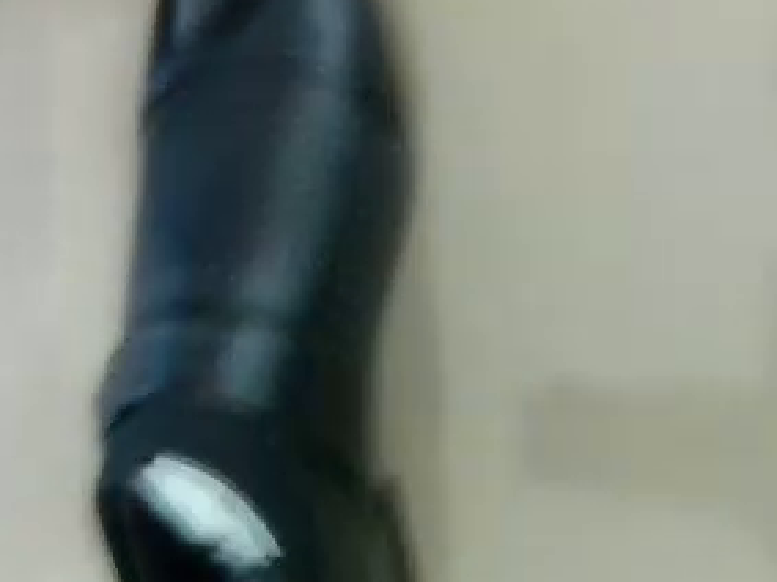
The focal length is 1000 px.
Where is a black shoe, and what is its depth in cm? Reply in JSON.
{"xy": [253, 528], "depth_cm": 23.5}
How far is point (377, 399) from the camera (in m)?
0.320
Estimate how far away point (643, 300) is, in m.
0.289
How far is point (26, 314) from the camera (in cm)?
35.3
